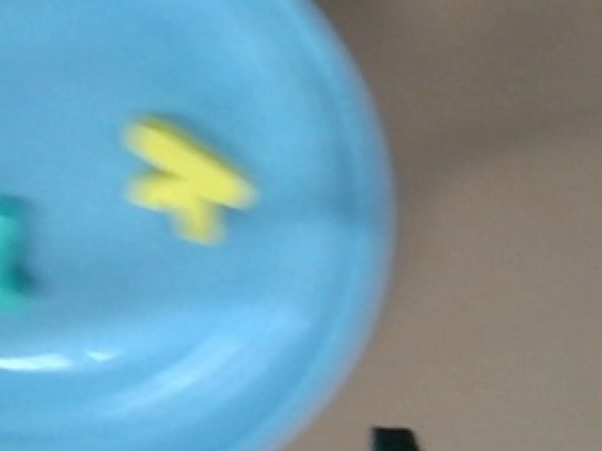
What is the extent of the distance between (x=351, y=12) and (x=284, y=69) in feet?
0.077

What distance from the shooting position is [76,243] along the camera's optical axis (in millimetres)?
235

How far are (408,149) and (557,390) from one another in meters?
0.099

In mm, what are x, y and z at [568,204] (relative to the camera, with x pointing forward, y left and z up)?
(249, -72, 6)

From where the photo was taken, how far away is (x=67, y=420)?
0.263m

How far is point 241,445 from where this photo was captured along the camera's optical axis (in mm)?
254

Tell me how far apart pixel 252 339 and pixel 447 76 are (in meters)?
0.089

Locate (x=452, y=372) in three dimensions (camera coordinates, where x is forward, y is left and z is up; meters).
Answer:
(0.278, -0.045, -0.043)

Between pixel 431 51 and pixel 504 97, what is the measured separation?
0.024 m

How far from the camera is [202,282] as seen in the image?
0.244 m

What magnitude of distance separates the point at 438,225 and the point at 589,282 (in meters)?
0.049

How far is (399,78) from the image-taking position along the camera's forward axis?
224mm

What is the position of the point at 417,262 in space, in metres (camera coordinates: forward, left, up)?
(0.255, -0.032, -0.010)

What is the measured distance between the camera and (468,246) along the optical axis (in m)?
0.253

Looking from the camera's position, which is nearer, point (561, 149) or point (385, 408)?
point (561, 149)

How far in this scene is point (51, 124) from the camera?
216 millimetres

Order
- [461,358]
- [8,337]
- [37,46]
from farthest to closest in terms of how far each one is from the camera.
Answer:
1. [461,358]
2. [8,337]
3. [37,46]

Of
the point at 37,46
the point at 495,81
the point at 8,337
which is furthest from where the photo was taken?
the point at 8,337

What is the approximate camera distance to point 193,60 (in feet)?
0.686

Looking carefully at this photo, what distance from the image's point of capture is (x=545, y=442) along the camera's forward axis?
0.974 ft

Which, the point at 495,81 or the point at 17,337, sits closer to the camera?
the point at 495,81

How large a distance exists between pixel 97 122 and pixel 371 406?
4.98 inches

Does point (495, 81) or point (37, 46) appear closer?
point (37, 46)
